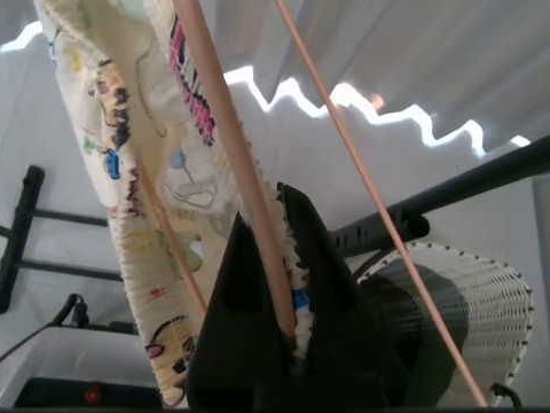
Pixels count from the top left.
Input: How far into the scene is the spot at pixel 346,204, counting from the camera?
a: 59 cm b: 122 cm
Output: b
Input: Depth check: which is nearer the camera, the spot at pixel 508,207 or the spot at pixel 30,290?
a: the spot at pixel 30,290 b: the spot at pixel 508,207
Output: a
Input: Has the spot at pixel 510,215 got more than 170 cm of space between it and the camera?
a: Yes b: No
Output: b
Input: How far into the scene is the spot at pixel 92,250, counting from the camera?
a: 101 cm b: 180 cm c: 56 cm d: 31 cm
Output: a
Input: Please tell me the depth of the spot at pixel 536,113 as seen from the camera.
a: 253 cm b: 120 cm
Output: b
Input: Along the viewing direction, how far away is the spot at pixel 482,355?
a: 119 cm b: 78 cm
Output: b
